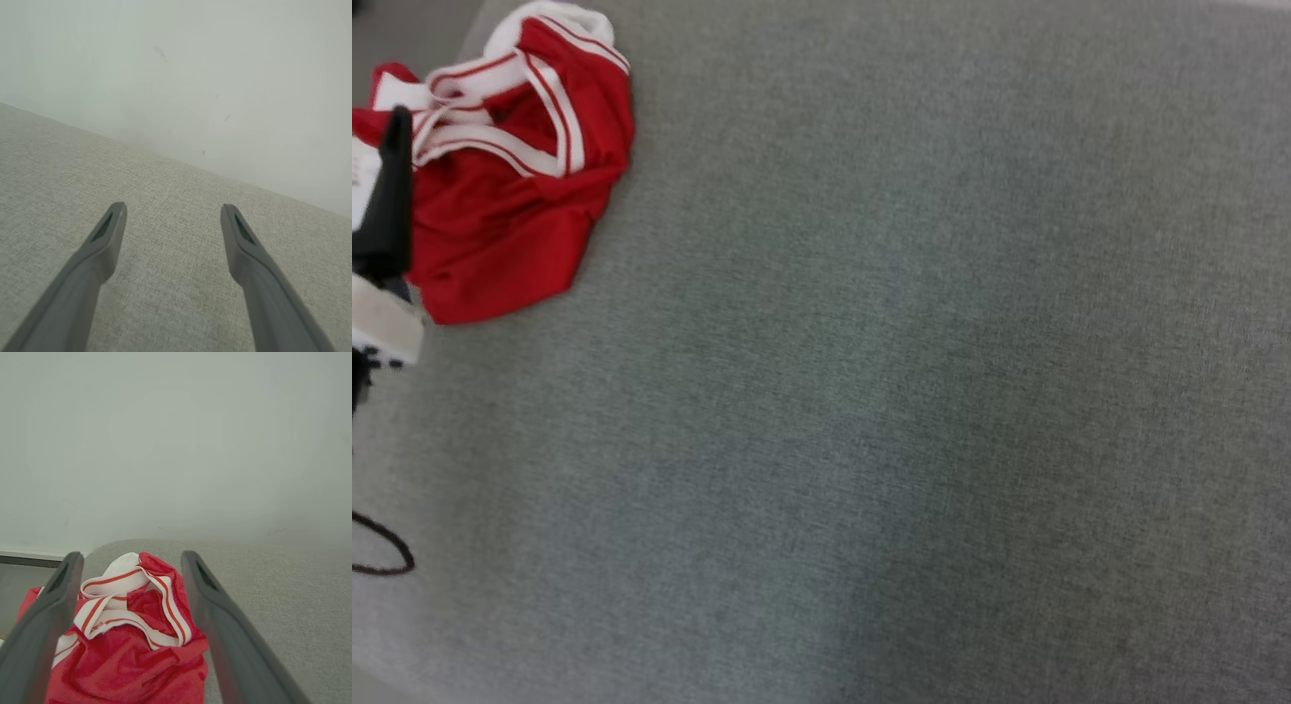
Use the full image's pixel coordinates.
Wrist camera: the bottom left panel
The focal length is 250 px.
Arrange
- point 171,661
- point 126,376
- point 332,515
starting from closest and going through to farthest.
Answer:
point 171,661
point 126,376
point 332,515

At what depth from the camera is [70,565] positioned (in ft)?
0.288

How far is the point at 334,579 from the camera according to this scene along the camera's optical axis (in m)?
0.313

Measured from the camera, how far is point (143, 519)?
661 mm

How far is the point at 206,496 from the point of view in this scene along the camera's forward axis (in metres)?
0.596

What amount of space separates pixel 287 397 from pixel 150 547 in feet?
1.169

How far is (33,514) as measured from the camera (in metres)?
0.610

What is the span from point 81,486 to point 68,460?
7.5cm

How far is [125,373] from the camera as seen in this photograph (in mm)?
447

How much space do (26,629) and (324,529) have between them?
671mm

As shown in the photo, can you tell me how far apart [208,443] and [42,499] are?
1.407 feet

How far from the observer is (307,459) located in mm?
521

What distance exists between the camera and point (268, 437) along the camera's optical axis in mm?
500

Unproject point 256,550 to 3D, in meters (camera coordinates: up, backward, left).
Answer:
(-0.029, -0.347, -0.102)

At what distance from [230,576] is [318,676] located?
11.8 cm

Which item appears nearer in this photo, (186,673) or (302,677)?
(186,673)

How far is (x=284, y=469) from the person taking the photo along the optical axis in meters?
0.537

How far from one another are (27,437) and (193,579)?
56.8 centimetres

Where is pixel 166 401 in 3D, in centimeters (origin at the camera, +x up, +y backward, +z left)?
(24.4, -47.2, 1.7)

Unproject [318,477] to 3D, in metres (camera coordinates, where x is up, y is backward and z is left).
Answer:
(0.101, -0.542, -0.278)

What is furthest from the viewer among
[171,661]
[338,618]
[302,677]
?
[338,618]

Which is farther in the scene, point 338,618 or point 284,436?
point 284,436

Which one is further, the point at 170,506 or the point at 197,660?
the point at 170,506
